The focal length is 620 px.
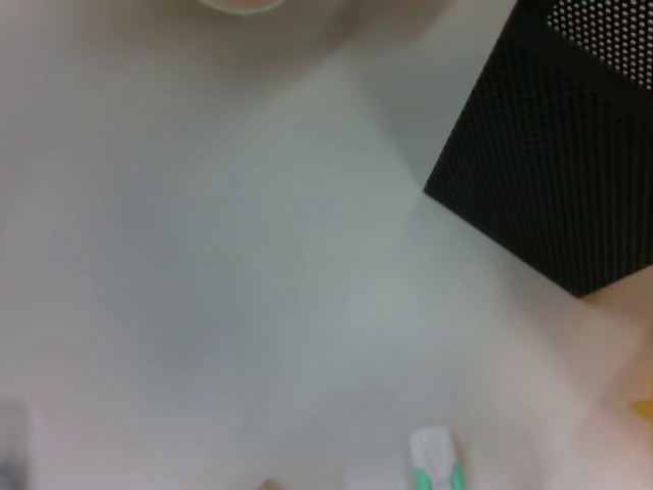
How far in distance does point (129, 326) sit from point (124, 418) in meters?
0.032

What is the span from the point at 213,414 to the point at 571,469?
0.124 meters

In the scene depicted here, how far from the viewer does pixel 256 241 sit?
233 millimetres

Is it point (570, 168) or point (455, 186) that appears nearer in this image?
point (570, 168)

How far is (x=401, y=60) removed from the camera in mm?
255

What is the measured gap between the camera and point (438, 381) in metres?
0.220

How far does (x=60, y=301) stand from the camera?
0.225 m

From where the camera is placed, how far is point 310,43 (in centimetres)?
25.7

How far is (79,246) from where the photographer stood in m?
0.230

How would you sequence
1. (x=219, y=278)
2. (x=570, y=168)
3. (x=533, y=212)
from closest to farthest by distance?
(x=570, y=168), (x=533, y=212), (x=219, y=278)

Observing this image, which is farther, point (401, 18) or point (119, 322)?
point (401, 18)

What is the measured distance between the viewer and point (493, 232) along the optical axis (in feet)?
0.748

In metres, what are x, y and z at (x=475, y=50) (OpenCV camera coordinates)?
(0.062, -0.080, 0.257)

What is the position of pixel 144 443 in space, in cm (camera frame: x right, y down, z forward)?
(-6.1, 6.7, 21.2)

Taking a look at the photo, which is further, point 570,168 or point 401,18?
point 401,18

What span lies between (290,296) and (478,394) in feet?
0.248

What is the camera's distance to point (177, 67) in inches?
9.92

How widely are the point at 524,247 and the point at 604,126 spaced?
8.0cm

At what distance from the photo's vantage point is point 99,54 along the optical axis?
253 millimetres

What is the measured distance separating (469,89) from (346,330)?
0.111 m

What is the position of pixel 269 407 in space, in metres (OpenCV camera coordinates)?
(-0.020, 0.057, 0.216)

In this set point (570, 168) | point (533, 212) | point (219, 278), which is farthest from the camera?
point (219, 278)

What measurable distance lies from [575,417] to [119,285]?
169 millimetres
